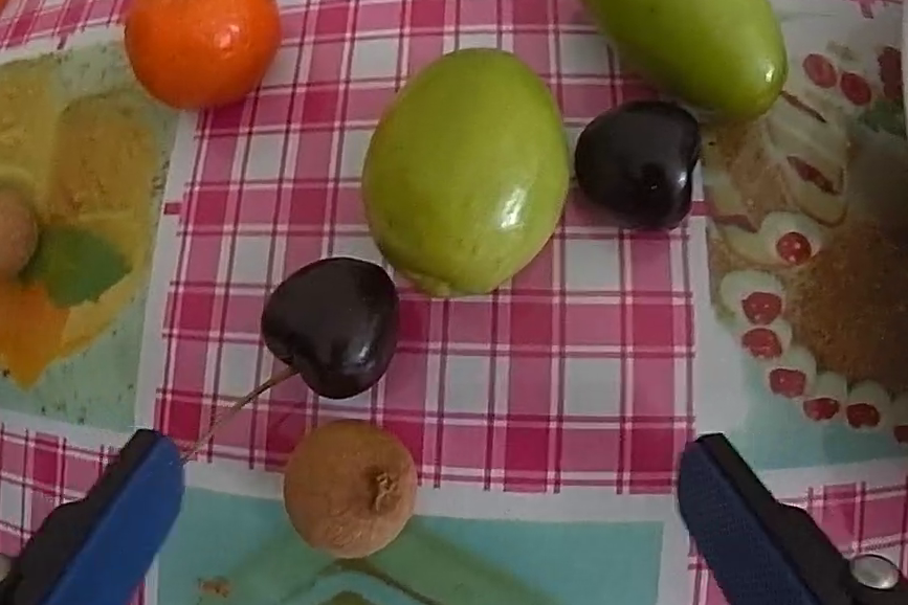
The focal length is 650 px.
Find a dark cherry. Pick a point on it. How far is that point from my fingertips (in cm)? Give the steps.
Where the fingertips would meet: at (430, 429), depth ~ 12.9 cm
Dark cherry: at (334, 315), depth ~ 12.1 cm
Ahead = object depth - fingertip depth = 12.1 - 12.9 = -0.8 cm
Right of the fingertips ~ -1.8 cm
Down from the fingertips ~ -2.4 cm
Total distance = sqrt(ahead**2 + right**2 + down**2) = sqrt((-0.8)**2 + (-1.8)**2 + (-2.4)**2) = 3.1 cm
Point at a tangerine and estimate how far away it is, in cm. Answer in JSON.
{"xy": [200, 36], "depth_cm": 13.5}
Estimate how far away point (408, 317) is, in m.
0.14
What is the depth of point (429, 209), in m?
0.11
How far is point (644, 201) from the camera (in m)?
0.12
